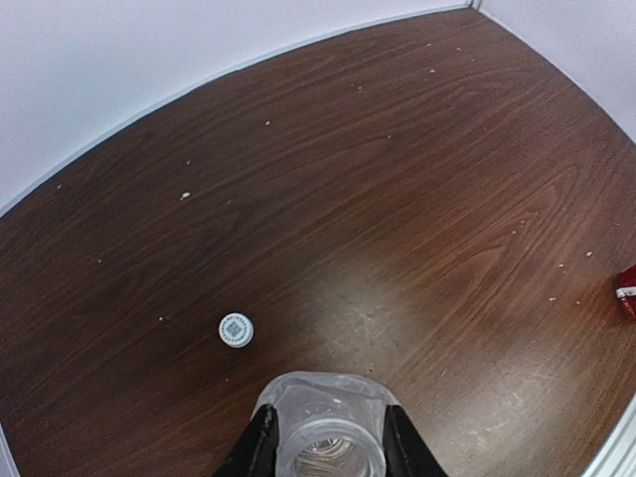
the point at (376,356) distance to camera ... 11.5 in.
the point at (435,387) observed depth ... 11.0 in.
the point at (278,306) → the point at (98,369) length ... 8.0 in.
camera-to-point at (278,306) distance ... 12.1 in.
